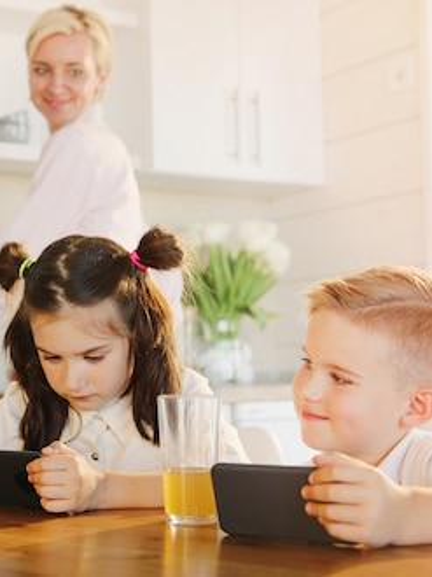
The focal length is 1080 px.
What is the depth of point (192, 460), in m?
1.083
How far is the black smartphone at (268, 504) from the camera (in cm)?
96.8
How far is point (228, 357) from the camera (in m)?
3.240
